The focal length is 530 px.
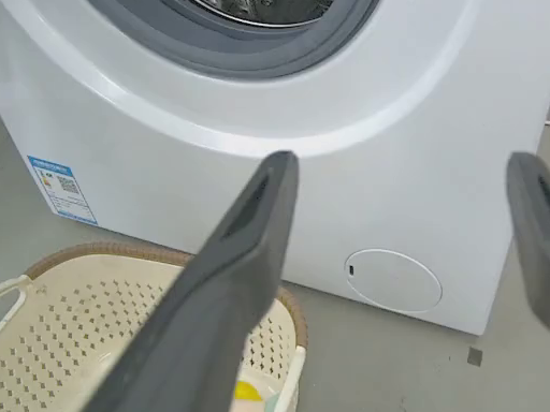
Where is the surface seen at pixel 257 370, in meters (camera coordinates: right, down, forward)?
(-0.016, 0.182, 0.618)

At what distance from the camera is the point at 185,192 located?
2.177 ft

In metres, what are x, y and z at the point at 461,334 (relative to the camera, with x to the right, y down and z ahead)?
(0.239, 0.165, 0.655)

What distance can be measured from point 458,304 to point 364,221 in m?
0.154

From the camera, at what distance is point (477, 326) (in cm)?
60.5

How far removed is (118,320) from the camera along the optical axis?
67.6 centimetres

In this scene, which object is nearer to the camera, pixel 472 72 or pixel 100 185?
pixel 472 72

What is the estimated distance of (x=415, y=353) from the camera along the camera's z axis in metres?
0.649

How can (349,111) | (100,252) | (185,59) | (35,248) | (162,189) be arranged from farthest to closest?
(35,248), (162,189), (100,252), (185,59), (349,111)

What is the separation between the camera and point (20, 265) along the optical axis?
0.838 metres

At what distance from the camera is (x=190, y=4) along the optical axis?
0.606m

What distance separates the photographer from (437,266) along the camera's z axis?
1.844 feet

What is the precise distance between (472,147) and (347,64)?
0.441 feet

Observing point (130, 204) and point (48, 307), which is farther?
point (130, 204)

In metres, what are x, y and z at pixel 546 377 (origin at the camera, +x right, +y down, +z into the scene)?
(0.328, 0.210, 0.600)

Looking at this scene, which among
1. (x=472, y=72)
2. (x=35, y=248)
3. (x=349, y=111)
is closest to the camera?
(x=472, y=72)

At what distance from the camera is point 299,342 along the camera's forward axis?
0.503 m

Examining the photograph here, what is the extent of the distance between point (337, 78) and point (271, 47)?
0.247ft

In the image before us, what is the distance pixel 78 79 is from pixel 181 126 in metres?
0.118

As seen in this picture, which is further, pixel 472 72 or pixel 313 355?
pixel 313 355

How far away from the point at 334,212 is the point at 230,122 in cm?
14.5

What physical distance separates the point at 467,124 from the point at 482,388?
34.8cm

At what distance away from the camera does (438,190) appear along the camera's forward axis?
0.489m
